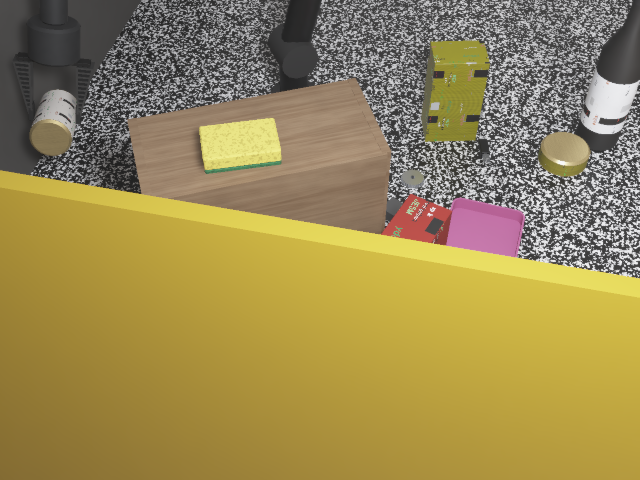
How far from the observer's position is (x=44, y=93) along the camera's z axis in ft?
4.72

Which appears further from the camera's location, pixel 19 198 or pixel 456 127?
pixel 456 127

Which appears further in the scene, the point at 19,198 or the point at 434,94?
the point at 434,94

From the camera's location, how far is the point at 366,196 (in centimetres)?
110.2

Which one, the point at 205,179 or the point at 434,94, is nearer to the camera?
the point at 205,179

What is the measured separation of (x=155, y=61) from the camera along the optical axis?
64.65 inches

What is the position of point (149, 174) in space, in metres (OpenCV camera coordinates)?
(-0.214, -0.082, 1.030)

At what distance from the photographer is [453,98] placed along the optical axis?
1412 mm

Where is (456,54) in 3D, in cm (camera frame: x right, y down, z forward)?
(22.9, -31.1, 137.2)

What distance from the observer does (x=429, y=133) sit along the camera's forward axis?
1.47 meters

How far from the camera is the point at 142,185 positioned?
3.335 ft

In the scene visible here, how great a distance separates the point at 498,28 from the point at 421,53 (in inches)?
7.39

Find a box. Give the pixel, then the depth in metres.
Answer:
[454,90], 1.399 metres

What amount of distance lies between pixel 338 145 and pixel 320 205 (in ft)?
0.28

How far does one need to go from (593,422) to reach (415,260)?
282mm

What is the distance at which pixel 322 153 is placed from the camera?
105.4 cm

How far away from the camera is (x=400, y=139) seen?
4.898ft

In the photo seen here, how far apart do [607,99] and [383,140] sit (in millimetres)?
526

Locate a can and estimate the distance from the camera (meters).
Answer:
(563, 154), 1.416 meters
